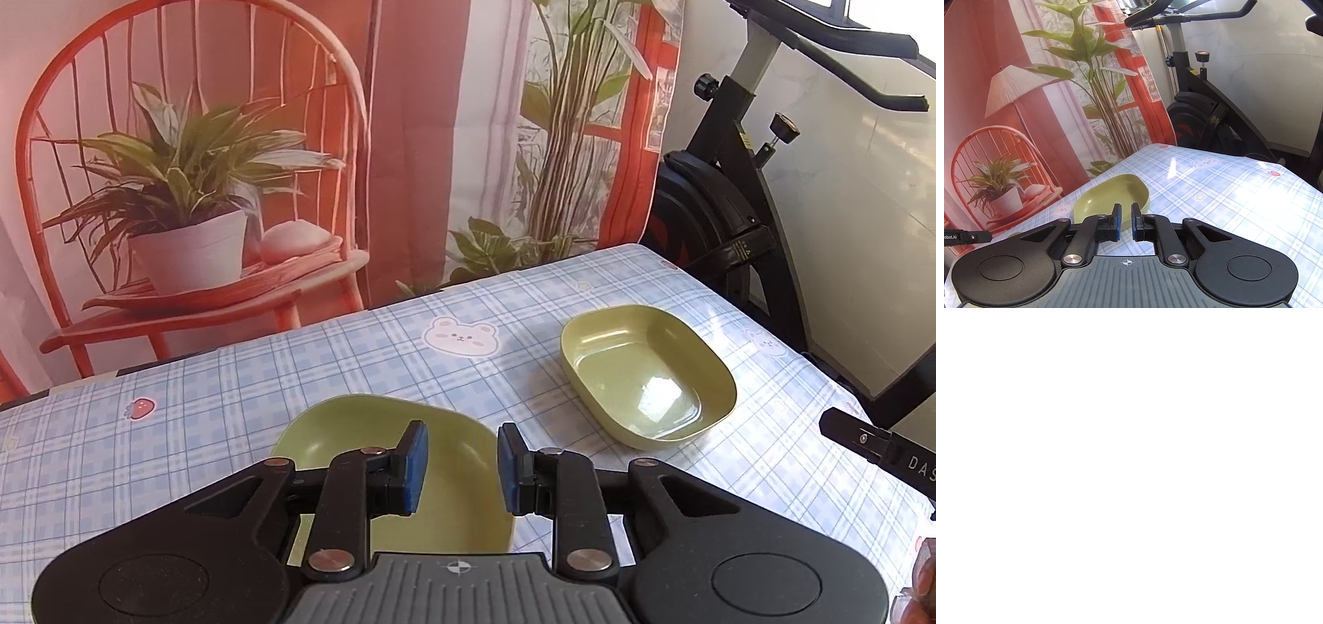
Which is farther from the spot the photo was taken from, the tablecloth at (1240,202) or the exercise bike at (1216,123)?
The exercise bike.

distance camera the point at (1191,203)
0.276 m.

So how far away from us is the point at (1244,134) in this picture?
0.516 m.

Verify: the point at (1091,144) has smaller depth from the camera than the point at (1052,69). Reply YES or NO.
NO.

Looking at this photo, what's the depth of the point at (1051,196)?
0.634 m.

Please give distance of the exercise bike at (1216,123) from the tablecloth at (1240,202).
0.431 m.

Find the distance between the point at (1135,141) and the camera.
0.695 m.

